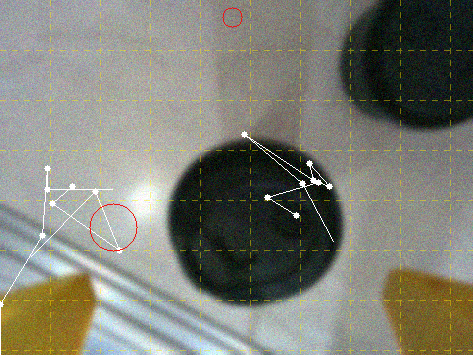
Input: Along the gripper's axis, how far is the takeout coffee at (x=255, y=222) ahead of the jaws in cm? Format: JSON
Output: {"estimate_cm": 4.1}
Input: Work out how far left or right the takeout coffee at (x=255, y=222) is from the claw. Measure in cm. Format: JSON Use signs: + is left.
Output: {"left_cm": -0.8}
